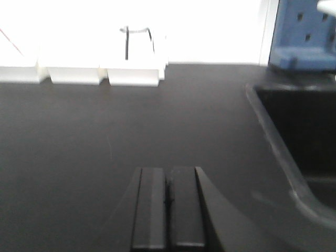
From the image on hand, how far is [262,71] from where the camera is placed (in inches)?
30.53

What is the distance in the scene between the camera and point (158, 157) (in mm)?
413

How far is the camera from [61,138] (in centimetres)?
46.5

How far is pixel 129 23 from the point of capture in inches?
32.44

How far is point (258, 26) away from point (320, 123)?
1.102 ft

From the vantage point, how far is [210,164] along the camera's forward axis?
39.6 centimetres

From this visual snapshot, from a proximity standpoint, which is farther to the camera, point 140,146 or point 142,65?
point 142,65

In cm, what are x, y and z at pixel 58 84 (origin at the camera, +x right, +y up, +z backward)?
(-28.3, 8.6, -68.1)

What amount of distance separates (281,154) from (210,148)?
111 millimetres

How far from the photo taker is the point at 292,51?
0.770 metres

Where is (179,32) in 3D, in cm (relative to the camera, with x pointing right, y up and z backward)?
(3.7, 27.2, -82.6)

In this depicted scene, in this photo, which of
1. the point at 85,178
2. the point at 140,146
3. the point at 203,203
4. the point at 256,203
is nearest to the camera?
the point at 203,203

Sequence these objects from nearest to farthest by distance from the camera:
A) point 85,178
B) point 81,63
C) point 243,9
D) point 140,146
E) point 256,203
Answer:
1. point 256,203
2. point 85,178
3. point 140,146
4. point 81,63
5. point 243,9

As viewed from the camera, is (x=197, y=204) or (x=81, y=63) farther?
(x=81, y=63)

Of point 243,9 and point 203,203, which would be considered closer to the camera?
point 203,203

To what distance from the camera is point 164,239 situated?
0.247ft

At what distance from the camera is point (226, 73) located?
762 millimetres

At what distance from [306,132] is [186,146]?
0.440 m

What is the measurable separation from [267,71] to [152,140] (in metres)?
0.488

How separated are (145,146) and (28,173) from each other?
0.582 ft

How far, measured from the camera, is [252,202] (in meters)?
0.327

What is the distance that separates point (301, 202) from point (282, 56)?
0.529 metres

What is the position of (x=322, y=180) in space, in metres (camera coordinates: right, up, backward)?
(0.453, -0.185, -0.763)
